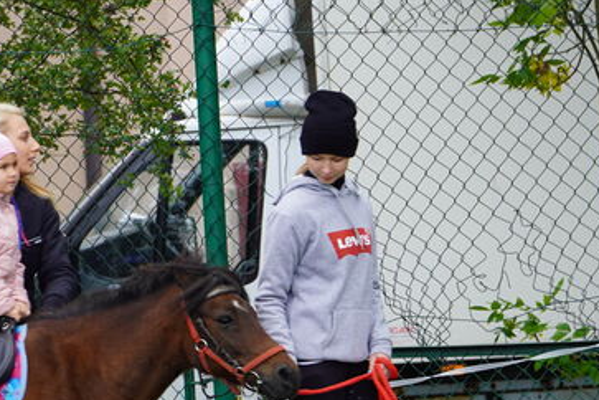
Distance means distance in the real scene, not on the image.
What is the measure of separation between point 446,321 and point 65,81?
13.3ft

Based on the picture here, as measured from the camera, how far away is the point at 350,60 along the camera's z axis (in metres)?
18.0

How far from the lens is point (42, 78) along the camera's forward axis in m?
13.6

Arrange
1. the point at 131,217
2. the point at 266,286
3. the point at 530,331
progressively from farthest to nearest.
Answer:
the point at 131,217, the point at 530,331, the point at 266,286

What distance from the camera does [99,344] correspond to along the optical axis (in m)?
11.0

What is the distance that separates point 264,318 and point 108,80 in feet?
10.6

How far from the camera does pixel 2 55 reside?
13.5 m

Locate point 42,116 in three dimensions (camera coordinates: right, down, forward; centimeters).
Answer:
(-113, -37, 1389)

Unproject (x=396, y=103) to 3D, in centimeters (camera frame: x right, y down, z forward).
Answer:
(56, -56, 1830)

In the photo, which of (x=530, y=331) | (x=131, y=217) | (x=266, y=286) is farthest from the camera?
(x=131, y=217)

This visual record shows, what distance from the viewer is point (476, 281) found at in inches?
705

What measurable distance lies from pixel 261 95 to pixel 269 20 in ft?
4.11

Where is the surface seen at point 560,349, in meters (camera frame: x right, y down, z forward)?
(1.10, 0.63, 13.40)

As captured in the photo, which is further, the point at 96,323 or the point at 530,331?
the point at 530,331

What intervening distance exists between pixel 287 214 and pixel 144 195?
4.36 m

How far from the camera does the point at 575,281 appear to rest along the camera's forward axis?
60.6 ft

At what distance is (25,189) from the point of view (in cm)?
1179

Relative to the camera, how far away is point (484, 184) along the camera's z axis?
18.2 m

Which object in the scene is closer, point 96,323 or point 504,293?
point 96,323

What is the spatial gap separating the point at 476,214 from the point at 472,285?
0.50 m

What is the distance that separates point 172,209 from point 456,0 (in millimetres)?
2558

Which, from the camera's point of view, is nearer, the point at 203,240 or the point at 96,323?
the point at 96,323

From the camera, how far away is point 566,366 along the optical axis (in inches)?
551
